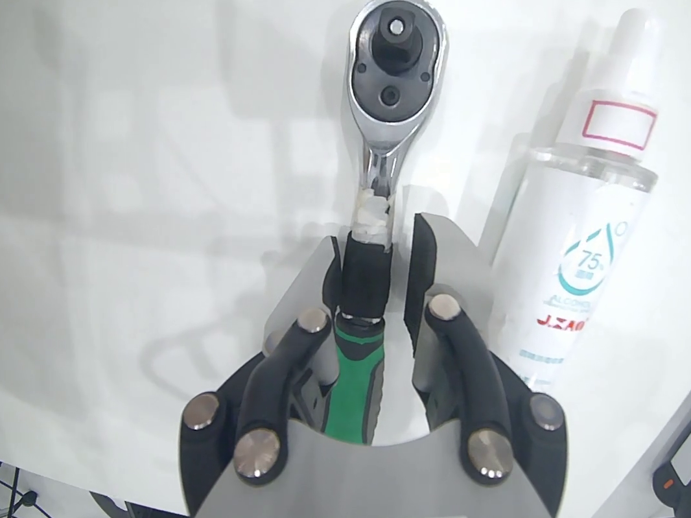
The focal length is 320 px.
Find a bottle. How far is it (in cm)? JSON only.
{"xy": [583, 190], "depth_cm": 9.3}
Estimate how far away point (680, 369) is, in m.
0.160
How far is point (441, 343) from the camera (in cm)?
7.6
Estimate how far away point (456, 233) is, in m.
0.103
